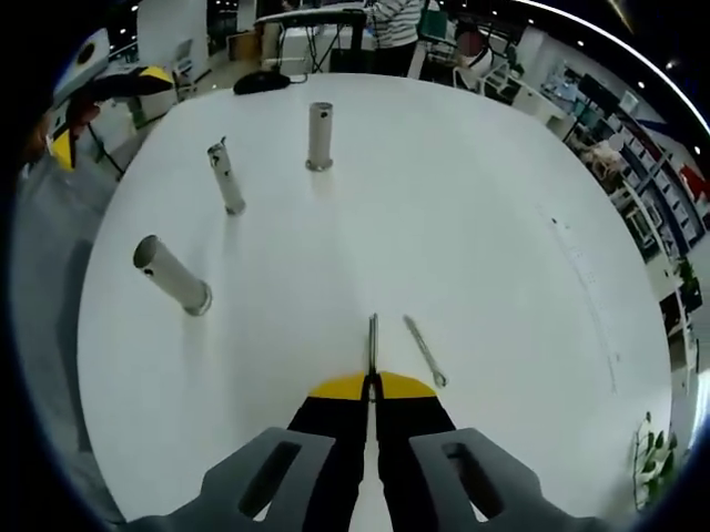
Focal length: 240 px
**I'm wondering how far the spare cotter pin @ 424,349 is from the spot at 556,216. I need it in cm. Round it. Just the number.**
30

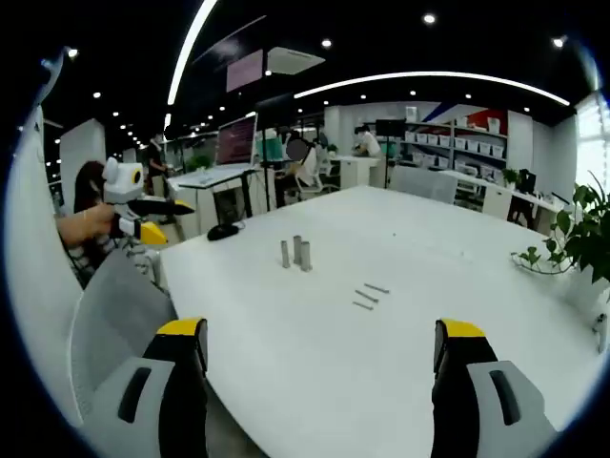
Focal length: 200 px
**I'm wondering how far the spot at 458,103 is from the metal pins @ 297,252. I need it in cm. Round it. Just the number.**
590

